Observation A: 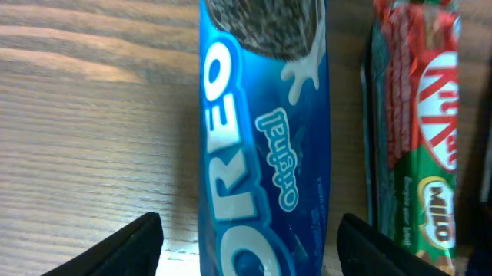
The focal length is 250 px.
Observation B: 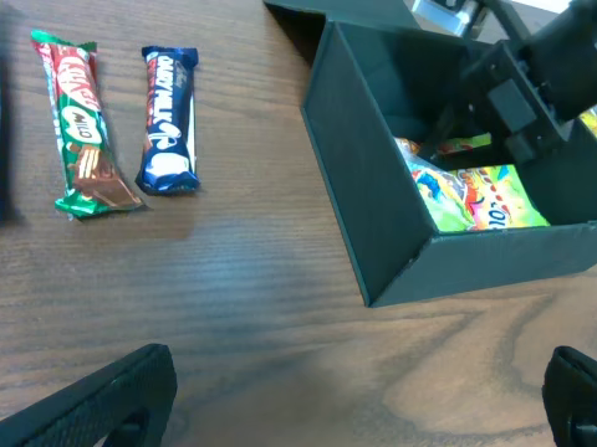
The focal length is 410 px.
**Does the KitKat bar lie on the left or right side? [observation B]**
left

